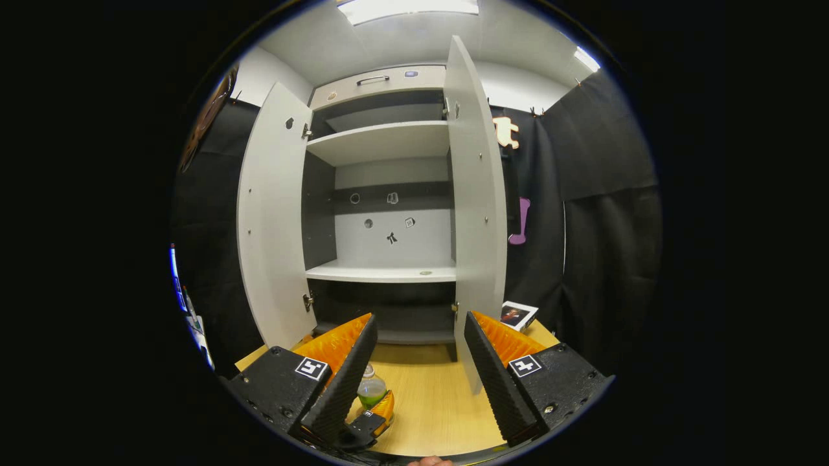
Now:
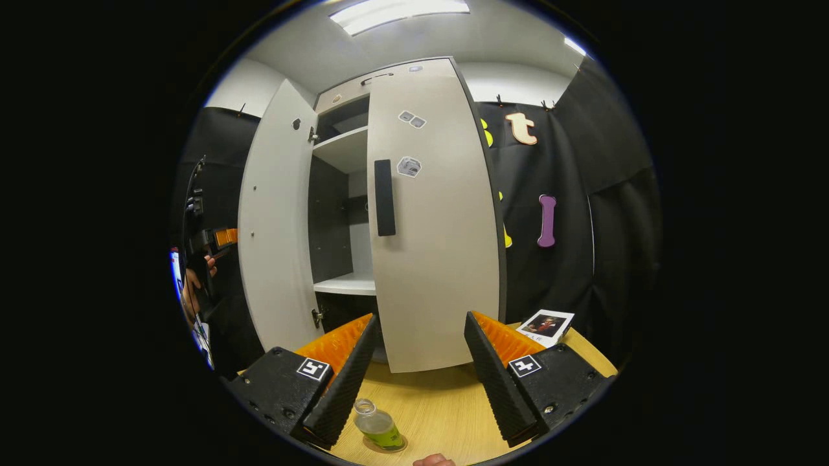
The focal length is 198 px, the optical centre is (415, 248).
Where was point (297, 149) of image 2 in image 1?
[291, 148]
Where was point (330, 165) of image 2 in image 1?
[320, 158]
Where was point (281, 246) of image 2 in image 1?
[277, 240]
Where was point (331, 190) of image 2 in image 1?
[319, 182]
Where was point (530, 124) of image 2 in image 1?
[514, 129]
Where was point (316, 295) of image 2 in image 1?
[307, 281]
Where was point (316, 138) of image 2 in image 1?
[310, 134]
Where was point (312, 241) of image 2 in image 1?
[303, 233]
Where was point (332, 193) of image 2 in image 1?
[320, 185]
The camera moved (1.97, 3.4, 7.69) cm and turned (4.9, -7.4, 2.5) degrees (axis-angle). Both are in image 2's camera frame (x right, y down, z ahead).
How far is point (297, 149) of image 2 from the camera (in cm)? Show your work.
Same point in image 1: (291, 148)
Lens distortion: too large to triangulate
Depth: about 43.0 cm
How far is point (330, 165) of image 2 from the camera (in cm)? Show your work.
Same point in image 1: (320, 158)
Lens distortion: too large to triangulate
Depth: about 61.9 cm
